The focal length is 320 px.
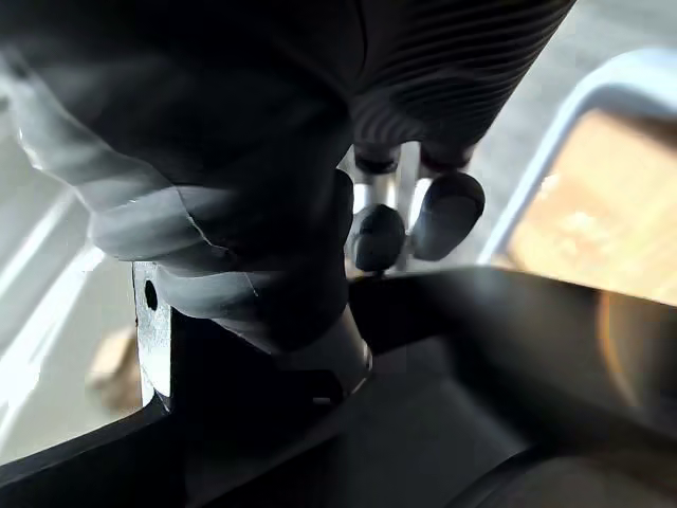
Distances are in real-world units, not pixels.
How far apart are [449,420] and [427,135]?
0.11 m

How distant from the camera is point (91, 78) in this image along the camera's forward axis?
0.04 m

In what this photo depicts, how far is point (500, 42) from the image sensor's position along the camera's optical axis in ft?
0.20

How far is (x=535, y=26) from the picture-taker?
0.06 m

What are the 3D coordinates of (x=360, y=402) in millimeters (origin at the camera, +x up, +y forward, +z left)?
(-49, 116, -10)

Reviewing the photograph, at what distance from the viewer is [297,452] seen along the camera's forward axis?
0.10 metres

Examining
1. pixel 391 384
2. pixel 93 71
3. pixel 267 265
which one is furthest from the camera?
pixel 391 384

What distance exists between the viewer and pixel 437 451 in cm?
12.2

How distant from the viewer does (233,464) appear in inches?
3.50

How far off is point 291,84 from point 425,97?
0.04 meters

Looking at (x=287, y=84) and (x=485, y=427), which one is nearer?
(x=287, y=84)

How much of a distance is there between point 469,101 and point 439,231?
5.2 cm

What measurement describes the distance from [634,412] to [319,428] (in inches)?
6.22

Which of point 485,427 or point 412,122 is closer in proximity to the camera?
point 412,122

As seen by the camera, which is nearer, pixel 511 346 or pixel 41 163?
pixel 41 163

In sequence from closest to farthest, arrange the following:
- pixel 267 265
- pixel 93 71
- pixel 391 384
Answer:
1. pixel 93 71
2. pixel 267 265
3. pixel 391 384

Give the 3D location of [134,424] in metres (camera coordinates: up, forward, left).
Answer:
(-0.039, 0.080, 0.049)

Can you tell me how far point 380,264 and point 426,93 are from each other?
7.6cm

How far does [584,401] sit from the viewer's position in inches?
6.16

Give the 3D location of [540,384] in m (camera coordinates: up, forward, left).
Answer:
(-0.058, 0.160, -0.104)

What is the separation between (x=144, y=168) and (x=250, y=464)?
0.08m

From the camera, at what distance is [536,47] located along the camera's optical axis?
0.07 metres

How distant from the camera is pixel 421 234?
0.13 m
